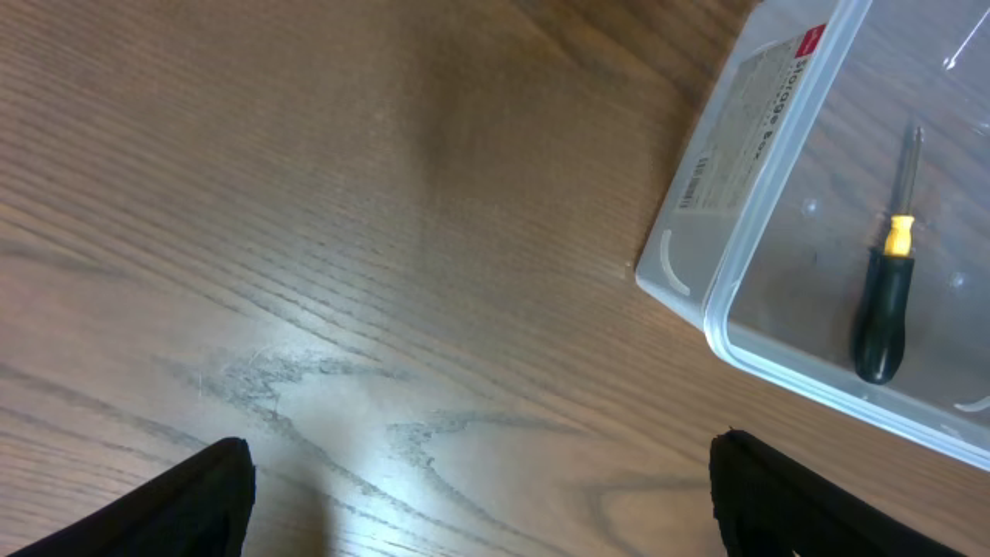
* **wrist frame vert delta from the tool axis to the container seen at column 747, row 245 (m):** up 0.004
* **the container seen at column 747, row 245 left/right of gripper:** right
* **the black-handled screwdriver seen at column 877, row 338 side relative to gripper (left/right):** right
